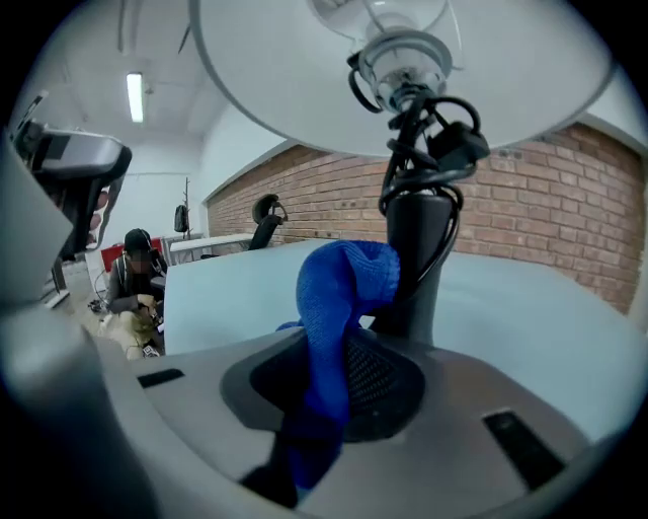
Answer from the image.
Input: Point to the blue cloth.
Output: (342, 289)
Input: I want to know how far the spot at (298, 172) is from the camera.
Output: 1056 mm
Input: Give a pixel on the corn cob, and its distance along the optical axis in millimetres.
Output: no corn cob in this image
